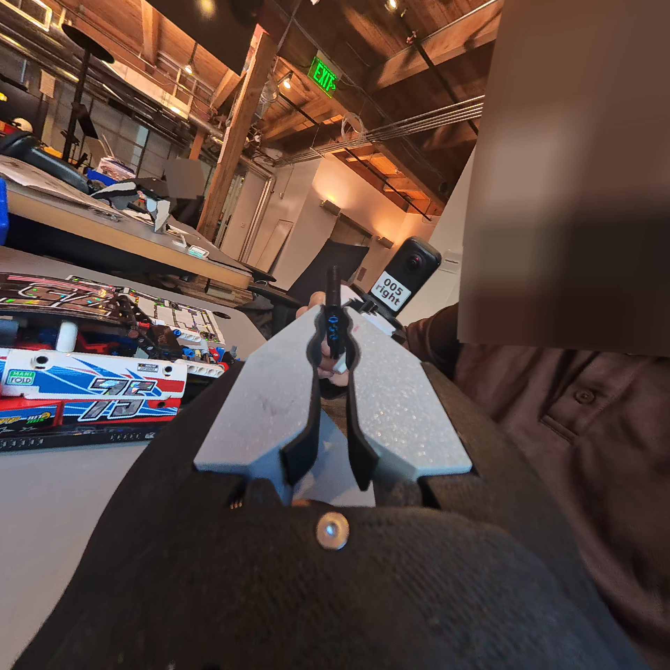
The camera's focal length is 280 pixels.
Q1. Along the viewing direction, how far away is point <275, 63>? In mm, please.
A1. Around 4038 mm

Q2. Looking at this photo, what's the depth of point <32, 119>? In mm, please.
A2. Around 4855 mm

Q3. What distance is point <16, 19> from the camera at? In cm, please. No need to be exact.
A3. Around 447 cm

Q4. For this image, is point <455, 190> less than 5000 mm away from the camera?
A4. Yes

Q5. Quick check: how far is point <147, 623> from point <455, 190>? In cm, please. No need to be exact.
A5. Around 370 cm

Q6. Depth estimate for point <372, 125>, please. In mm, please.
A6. Around 4005 mm

